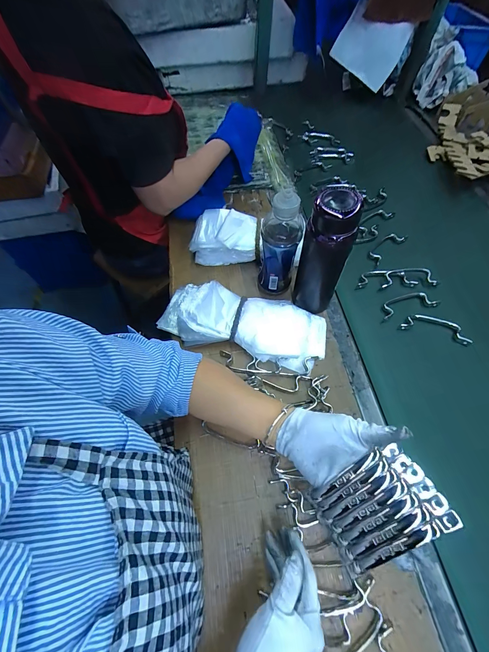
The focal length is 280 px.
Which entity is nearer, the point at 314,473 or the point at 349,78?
the point at 314,473

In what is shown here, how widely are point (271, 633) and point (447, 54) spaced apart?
1.505 metres

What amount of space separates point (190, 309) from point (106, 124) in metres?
0.326

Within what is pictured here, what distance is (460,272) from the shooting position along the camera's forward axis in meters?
0.758

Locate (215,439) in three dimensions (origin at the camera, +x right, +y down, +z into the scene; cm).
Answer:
(-4.8, 18.5, 45.7)

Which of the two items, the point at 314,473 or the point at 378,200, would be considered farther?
the point at 378,200

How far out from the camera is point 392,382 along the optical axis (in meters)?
0.928

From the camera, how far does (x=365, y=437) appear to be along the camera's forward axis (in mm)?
300

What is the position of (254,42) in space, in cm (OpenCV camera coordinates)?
(3.5, -95.8, 94.2)

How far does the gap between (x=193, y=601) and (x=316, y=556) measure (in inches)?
7.47

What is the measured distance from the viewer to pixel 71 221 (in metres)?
1.150

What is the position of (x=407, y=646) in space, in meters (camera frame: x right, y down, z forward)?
(0.196, 0.387, 0.337)

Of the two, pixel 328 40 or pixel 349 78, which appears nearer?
pixel 328 40

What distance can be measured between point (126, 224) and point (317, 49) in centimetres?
82.4

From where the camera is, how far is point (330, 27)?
85.7 centimetres

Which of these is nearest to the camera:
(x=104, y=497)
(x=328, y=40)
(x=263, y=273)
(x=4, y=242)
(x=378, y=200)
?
(x=104, y=497)

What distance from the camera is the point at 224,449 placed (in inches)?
17.78

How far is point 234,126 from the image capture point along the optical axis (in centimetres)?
64.1

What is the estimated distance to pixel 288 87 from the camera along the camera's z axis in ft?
3.538

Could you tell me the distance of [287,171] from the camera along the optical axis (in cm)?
80.8

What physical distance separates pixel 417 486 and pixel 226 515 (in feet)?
0.848

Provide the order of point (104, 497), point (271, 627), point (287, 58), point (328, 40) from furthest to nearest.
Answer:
point (287, 58) → point (328, 40) → point (271, 627) → point (104, 497)

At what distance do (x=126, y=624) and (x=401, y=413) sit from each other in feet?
3.078
